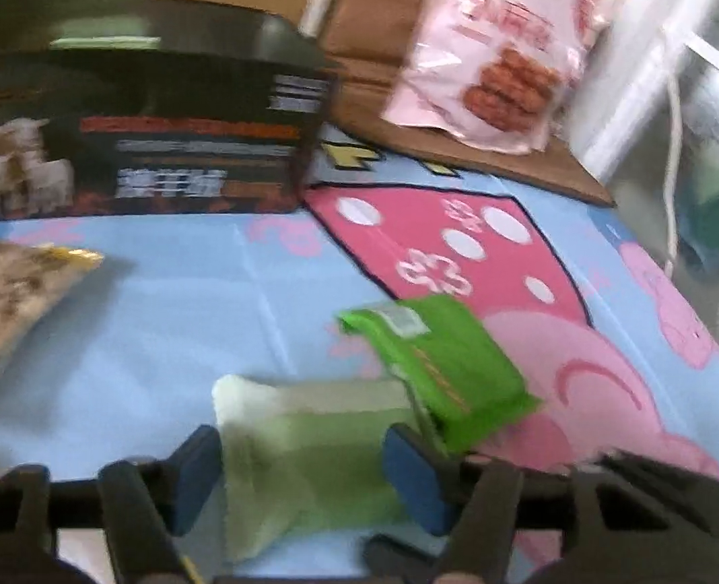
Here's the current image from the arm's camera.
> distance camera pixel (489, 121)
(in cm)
Around 42.9 centimetres.
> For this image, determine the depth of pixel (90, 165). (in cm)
Estimated at 19.0 centimetres.
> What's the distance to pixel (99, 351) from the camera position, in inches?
The camera is 6.3 inches from pixel (99, 351).
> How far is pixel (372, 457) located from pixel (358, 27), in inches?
15.4 inches
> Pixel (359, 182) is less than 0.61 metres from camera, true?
Yes
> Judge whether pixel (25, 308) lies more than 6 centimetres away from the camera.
Yes
